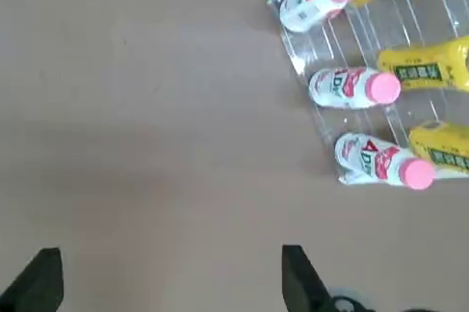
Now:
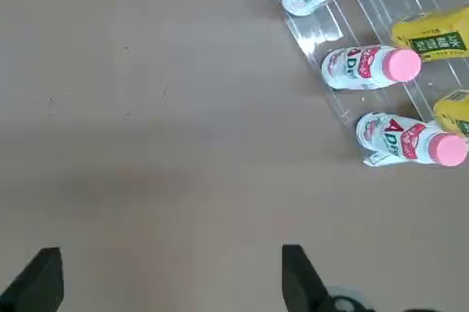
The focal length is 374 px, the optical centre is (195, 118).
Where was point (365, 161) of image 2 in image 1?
[340, 178]
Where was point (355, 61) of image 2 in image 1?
[341, 80]
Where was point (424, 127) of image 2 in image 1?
[397, 150]
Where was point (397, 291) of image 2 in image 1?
hidden
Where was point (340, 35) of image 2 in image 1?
[331, 54]
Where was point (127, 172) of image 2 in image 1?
[110, 161]
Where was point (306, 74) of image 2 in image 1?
[294, 89]
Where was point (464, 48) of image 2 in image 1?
[440, 79]
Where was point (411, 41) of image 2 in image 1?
[395, 68]
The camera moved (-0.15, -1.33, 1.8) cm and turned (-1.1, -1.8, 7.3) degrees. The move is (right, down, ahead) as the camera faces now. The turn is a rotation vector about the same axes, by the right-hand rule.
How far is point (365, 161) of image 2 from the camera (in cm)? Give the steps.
In image 1: (340, 178)
Lens distortion: small
Without the rotation = (340, 178) rotated by (1.1, 1.8, -7.3) degrees = (359, 152)
Disparity in y = 152 - 161 = -9 px, too small to triangulate
Estimated depth ~ 64.5 cm
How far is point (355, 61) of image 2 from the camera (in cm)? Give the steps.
In image 1: (341, 80)
Lens distortion: small
Without the rotation = (341, 80) rotated by (1.1, 1.8, -7.3) degrees = (348, 53)
Disparity in y = 53 - 61 = -8 px, too small to triangulate
Estimated depth ~ 50.6 cm
